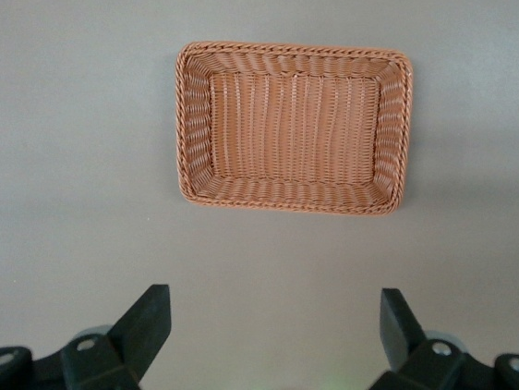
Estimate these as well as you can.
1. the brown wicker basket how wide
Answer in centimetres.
24.1
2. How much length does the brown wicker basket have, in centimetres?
34.2
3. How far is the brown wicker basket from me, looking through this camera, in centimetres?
58.6
